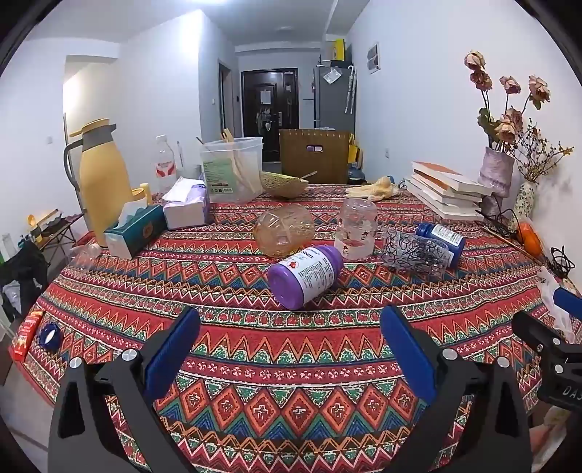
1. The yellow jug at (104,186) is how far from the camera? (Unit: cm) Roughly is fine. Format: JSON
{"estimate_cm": 37}
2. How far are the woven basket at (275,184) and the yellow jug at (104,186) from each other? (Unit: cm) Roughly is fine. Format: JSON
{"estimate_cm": 44}
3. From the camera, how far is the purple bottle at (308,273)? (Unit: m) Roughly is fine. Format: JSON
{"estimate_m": 0.26}
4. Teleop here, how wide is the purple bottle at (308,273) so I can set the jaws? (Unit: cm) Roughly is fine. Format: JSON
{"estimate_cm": 6}
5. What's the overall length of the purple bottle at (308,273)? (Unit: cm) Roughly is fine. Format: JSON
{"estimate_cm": 10}
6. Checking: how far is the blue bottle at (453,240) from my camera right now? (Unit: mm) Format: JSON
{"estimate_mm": 314}
